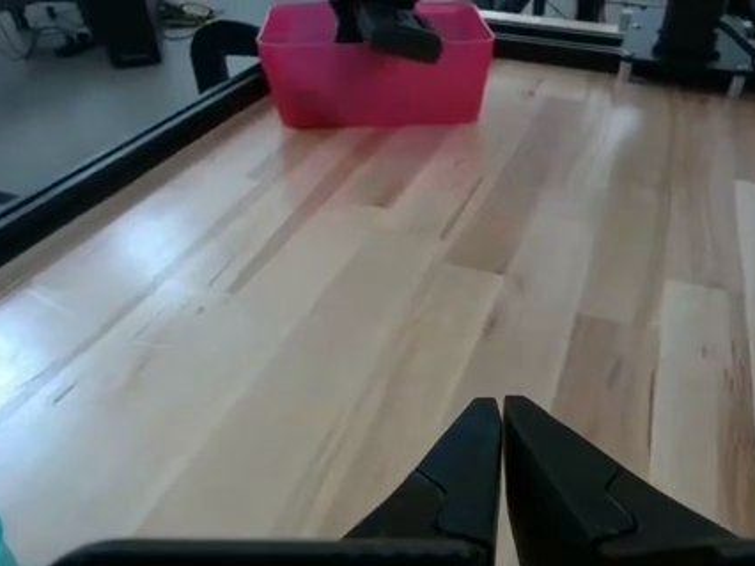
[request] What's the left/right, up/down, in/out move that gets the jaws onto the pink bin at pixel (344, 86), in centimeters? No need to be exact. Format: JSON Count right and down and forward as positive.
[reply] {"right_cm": -10, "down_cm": -8, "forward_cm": 40}
